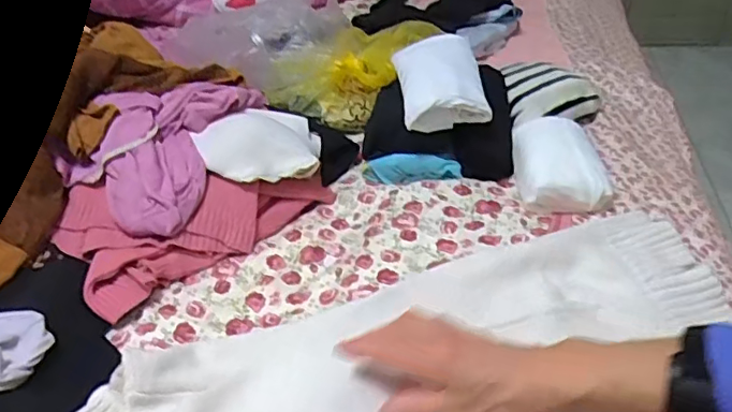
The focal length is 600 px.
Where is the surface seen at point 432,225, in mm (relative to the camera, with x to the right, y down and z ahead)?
(74, 22, 674)

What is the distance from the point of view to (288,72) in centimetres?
88.8

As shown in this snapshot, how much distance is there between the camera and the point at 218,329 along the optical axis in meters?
0.587

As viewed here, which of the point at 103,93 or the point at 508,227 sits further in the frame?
the point at 103,93

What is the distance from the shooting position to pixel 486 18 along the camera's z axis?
43.84 inches

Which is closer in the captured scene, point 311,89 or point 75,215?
point 75,215

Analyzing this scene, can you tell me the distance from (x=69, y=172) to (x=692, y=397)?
654mm

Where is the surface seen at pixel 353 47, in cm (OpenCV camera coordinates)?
(-2.0, -25.5, 97.3)

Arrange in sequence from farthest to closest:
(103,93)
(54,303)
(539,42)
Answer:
(539,42), (103,93), (54,303)

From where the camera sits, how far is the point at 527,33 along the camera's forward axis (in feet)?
3.715

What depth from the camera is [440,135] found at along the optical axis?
728 mm

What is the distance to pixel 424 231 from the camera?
0.667m

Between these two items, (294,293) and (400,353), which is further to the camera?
(294,293)

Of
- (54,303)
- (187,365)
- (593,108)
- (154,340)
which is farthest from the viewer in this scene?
(593,108)

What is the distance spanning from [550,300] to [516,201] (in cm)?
17.9

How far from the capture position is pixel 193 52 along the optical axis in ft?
3.073

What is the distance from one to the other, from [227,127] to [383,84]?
0.232 m

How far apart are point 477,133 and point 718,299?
1.009 ft

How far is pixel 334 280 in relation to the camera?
62.4cm

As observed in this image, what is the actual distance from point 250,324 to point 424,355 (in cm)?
23.2

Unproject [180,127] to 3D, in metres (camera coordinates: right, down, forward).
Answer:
(-0.222, -0.095, 0.725)

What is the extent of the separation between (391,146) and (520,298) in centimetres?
26.3

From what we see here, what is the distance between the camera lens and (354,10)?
52.20 inches
